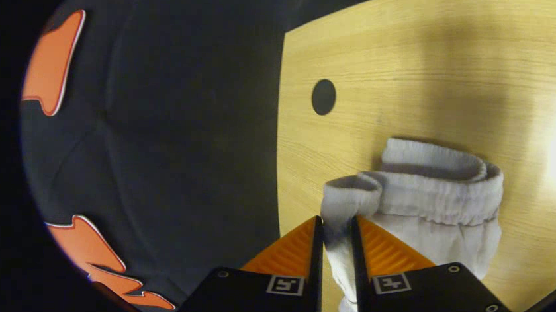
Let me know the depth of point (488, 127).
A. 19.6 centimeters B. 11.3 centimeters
B. 11.3 centimeters
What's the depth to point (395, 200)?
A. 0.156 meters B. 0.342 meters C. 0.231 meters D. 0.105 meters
A. 0.156 meters
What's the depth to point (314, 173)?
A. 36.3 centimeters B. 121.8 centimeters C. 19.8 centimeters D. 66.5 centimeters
A. 36.3 centimeters
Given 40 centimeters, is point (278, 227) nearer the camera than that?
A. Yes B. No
B. No
